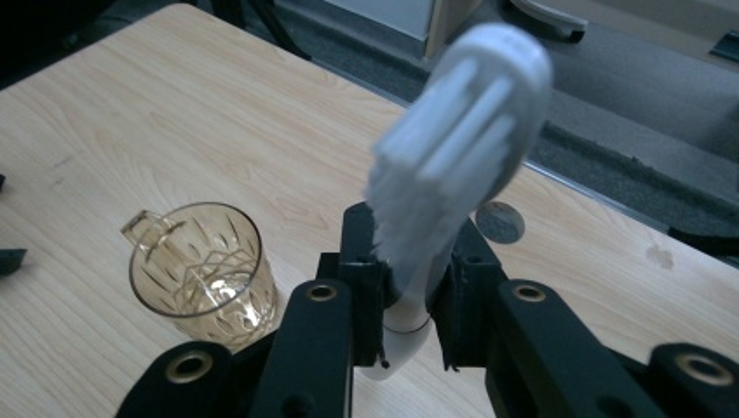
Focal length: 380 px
Input: Estimate the distance from the camera to the small round grey disc at [501, 223].
[A] 37 cm
[B] 70 cm
[C] 133 cm
Output: A
Input: I wonder if the spot at pixel [624, 87] is further away from the camera than the mug at [201, 269].
[A] No
[B] Yes
Output: B
Input: Depth-wise, which is further back, the spot at pixel [152, 129] or the spot at pixel [319, 241]?
[A] the spot at pixel [319, 241]
[B] the spot at pixel [152, 129]
Output: B
Input: closer one? the spot at pixel [196, 263] / the spot at pixel [452, 93]
[A] the spot at pixel [452, 93]
[B] the spot at pixel [196, 263]
Output: A
Input: Which is nearest the camera out of the spot at pixel [304, 258] and the spot at pixel [117, 21]?
[A] the spot at pixel [117, 21]
[B] the spot at pixel [304, 258]
Output: B
Input: The mug at [201, 269] from the small round grey disc at [501, 223], distance?
[A] 27 cm
[B] 59 cm
Output: A
